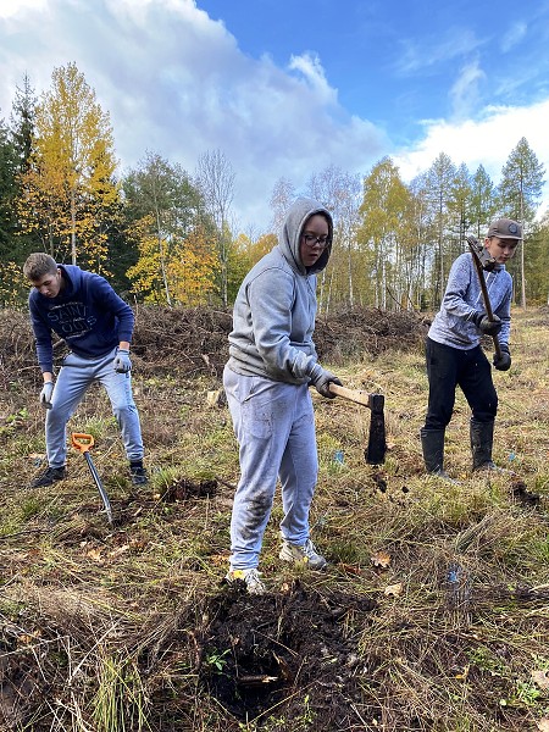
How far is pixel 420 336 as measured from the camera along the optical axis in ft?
36.6

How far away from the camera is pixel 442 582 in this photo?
7.04 feet

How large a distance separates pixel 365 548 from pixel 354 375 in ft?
18.2

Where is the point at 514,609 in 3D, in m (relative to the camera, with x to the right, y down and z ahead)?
(1.06, 1.07, 1.96)

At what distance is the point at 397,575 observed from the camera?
226 cm

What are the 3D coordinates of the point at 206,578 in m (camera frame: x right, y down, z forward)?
(-0.34, 1.07, 2.23)

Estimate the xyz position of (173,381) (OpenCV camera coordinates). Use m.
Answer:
(-1.63, 0.25, 7.20)

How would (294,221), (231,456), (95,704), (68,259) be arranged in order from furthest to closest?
(68,259), (231,456), (294,221), (95,704)

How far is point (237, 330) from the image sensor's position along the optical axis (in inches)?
82.5

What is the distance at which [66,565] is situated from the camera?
243 cm

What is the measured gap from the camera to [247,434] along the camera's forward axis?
6.66ft

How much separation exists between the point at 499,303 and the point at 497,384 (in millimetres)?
3997

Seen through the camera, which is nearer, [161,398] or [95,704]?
[95,704]

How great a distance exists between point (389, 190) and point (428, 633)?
28.6 meters

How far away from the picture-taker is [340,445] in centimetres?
431

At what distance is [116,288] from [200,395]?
20.3m

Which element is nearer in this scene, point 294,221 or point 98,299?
point 294,221

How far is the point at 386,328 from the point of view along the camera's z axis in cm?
1116

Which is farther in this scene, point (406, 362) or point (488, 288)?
point (406, 362)

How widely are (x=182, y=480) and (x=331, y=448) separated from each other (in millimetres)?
1524

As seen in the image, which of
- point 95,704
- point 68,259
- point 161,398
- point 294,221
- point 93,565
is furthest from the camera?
point 68,259

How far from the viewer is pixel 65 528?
2.87 metres

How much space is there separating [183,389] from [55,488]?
3.43m
